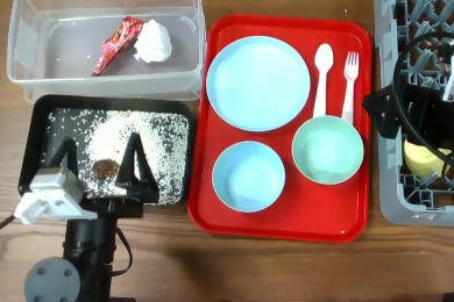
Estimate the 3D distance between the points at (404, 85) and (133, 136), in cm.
32.7
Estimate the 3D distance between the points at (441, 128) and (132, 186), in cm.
35.6
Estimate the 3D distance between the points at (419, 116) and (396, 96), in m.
0.03
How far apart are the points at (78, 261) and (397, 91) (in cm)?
39.0
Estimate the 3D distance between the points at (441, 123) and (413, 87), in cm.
5.1
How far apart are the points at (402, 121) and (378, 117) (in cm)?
3.6
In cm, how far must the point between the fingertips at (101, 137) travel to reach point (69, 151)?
5.1
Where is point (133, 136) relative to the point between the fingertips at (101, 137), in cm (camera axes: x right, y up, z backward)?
4.6, 0.2, 2.3
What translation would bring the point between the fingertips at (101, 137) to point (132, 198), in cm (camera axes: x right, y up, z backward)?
4.3, -7.4, 2.0
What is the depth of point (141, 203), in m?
0.66
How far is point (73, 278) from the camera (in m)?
0.53
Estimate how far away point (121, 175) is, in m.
0.61
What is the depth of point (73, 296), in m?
0.52
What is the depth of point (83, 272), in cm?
53.7
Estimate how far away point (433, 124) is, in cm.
60.8
